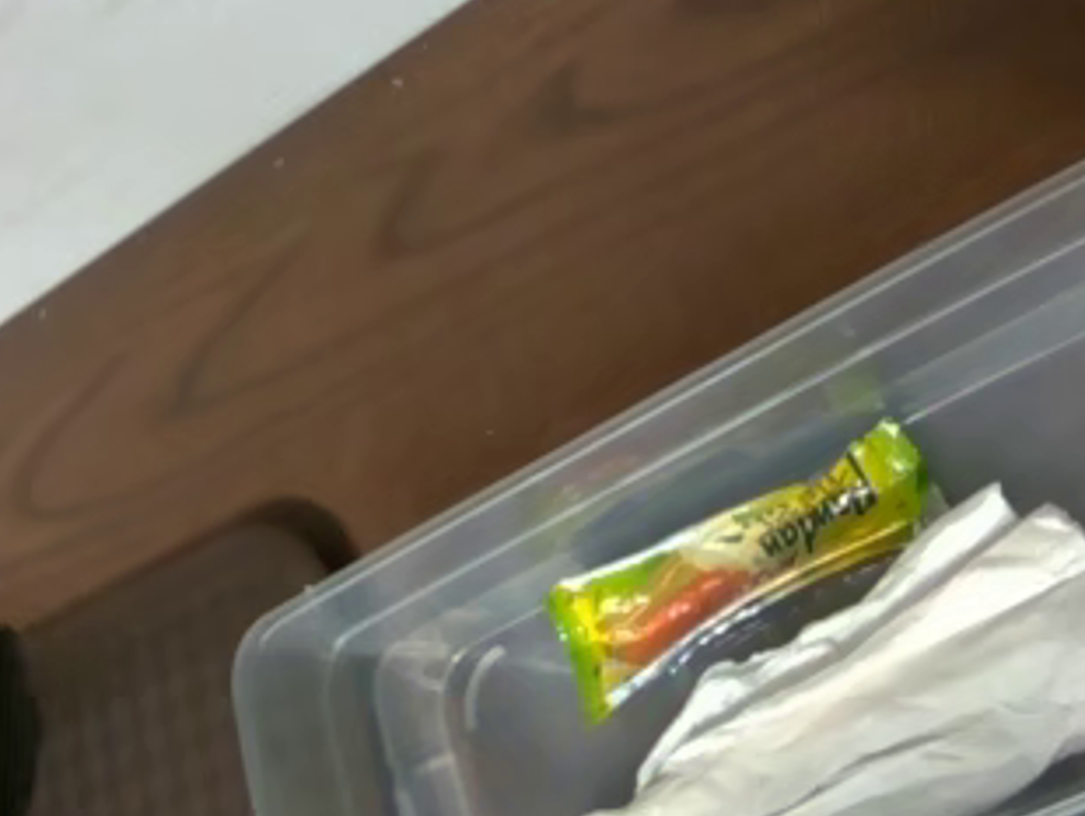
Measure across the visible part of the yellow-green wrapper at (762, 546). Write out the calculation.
Actual size ≈ 13.0 cm
Edges: (572, 656), (918, 458)
Apparent size = √((918 − 572)² + (656 − 458)²) = 399 px
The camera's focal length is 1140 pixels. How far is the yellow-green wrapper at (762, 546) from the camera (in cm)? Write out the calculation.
Distance = focal length × actual size / apparent size = 1140 × 13.0 / 399 = 37.1 cm
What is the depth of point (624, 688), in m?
0.366
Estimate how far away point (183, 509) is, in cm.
51.7
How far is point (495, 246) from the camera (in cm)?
48.1
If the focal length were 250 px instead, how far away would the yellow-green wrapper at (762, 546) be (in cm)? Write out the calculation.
Distance = focal length × actual size / apparent size = 250 × 13.0 / 399 = 8.1 cm
